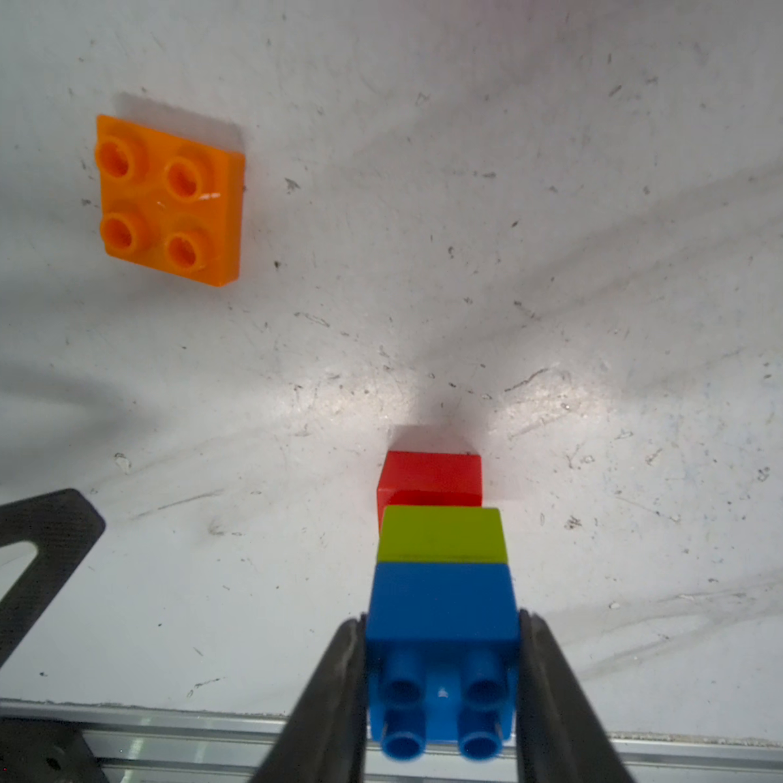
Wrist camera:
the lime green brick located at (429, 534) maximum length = 30 millimeters
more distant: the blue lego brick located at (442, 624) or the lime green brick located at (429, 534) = The lime green brick
